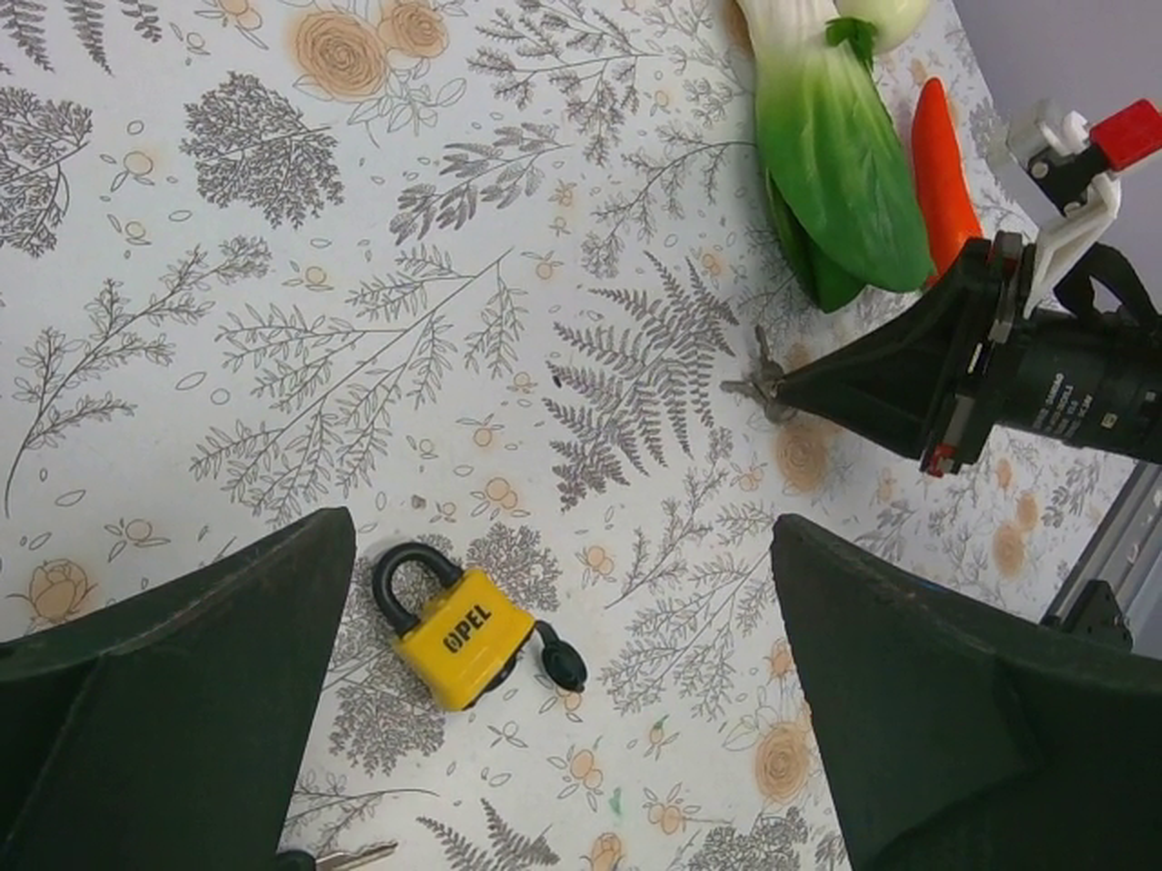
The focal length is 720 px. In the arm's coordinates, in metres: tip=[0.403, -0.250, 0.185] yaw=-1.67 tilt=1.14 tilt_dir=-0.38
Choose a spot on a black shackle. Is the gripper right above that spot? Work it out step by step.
Black shackle: at (413, 552)
Going straight down, the gripper lands at: (359, 549)
Gap right in the picture ≈ 0.018 m
Gap up in the picture ≈ 0.000 m
Picture right, in the arm's axes = (cos(yaw), sin(yaw)) = (cos(-1.67), sin(-1.67)) = (-0.099, -0.995)
Picture up, in the arm's axes = (-sin(yaw), cos(yaw)) = (0.995, -0.099)
Move = gap right * picture right + gap up * picture up = 0.018 * (-0.099, -0.995) + 0.000 * (0.995, -0.099) = (-0.002, -0.018) m
New position = tip + move = (0.403, -0.250) + (-0.002, -0.018) = (0.401, -0.268) m
Distance to move = sqrt((-0.002)^2 + (-0.018)^2) = 0.018 m
Lined up (within 0.02 m)? 0.018 < 0.02, so yes
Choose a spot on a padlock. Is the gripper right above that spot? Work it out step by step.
Padlock: at (462, 645)
Going straight down, the gripper lands at: (359, 549)
Gap right in the picture ≈ 0.035 m
Gap up in the picture ≈ -0.036 m
Picture right, in the arm's axes = (cos(yaw), sin(yaw)) = (cos(-1.67), sin(-1.67)) = (-0.099, -0.995)
Picture up, in the arm's axes = (-sin(yaw), cos(yaw)) = (0.995, -0.099)
Move = gap right * picture right + gap up * picture up = 0.035 * (-0.099, -0.995) + (-0.036) * (0.995, -0.099) = (-0.039, -0.031) m
New position = tip + move = (0.403, -0.250) + (-0.039, -0.031) = (0.364, -0.281) m
Distance to move = sqrt((-0.039)^2 + (-0.031)^2) = 0.050 m
Lined up (within 0.02 m)? 0.050 >= 0.02, so no
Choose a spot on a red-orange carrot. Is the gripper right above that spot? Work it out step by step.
Red-orange carrot: at (941, 189)
Going straight down, the gripper lands at: (359, 549)
Gap right in the picture ≈ 0.356 m
Gap up in the picture ≈ 0.242 m
Picture right, in the arm's axes = (cos(yaw), sin(yaw)) = (cos(-1.67), sin(-1.67)) = (-0.099, -0.995)
Picture up, in the arm's axes = (-sin(yaw), cos(yaw)) = (0.995, -0.099)
Move = gap right * picture right + gap up * picture up = 0.356 * (-0.099, -0.995) + 0.242 * (0.995, -0.099) = (0.206, -0.378) m
New position = tip + move = (0.403, -0.250) + (0.206, -0.378) = (0.609, -0.628) m
Distance to move = sqrt(0.206^2 + (-0.378)^2) = 0.430 m
Lined up (within 0.02 m)? 0.430 >= 0.02, so no
